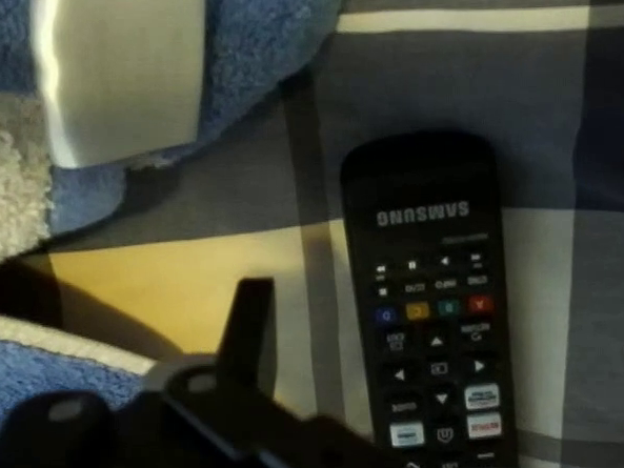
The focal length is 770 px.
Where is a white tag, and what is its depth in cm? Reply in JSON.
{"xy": [120, 74], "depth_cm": 15.6}
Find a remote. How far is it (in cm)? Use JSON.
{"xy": [437, 289], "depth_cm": 21.4}
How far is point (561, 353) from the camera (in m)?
0.229
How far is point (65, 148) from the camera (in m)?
0.157
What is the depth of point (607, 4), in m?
0.184
